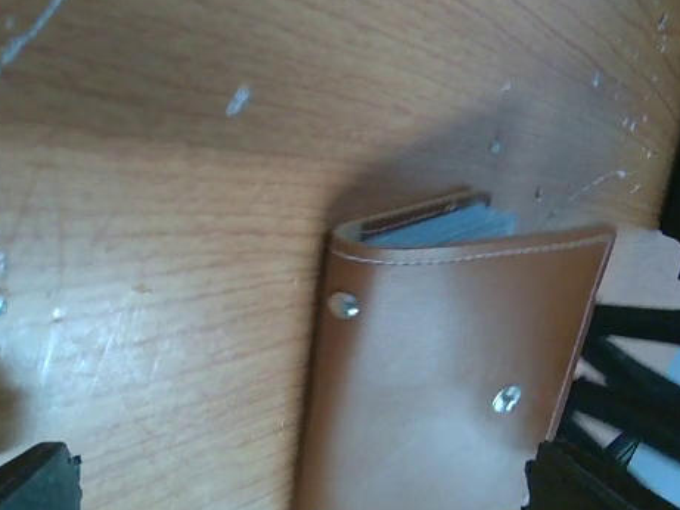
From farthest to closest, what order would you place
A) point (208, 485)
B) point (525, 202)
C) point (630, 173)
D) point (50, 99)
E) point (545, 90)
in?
point (630, 173) → point (525, 202) → point (545, 90) → point (208, 485) → point (50, 99)

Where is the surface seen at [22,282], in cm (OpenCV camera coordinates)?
(-4.9, 0.4, 8.6)

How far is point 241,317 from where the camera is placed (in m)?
0.126

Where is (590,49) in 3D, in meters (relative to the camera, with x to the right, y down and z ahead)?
(0.088, -0.072, 0.211)

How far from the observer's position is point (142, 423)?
0.377 ft

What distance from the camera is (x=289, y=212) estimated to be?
4.95 inches

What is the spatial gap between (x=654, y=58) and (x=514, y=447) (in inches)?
7.23

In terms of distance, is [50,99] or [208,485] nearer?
[50,99]

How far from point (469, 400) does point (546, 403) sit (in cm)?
2.9

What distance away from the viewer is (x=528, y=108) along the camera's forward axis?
0.193 meters

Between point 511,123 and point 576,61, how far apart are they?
0.042 m

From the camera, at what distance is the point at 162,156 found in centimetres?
9.7

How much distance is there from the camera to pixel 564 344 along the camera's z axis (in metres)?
0.167

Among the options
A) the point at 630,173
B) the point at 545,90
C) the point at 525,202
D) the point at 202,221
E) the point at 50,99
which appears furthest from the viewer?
the point at 630,173

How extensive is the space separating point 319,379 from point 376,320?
0.080 feet

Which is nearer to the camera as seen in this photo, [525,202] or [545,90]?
[545,90]

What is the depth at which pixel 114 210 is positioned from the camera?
3.68 inches

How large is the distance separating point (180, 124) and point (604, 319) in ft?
0.595

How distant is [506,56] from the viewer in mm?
171

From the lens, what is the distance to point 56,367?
95mm

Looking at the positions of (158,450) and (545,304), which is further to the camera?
(545,304)

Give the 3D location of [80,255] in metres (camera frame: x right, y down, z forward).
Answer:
(-0.043, 0.000, 0.092)

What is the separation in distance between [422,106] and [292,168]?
45mm
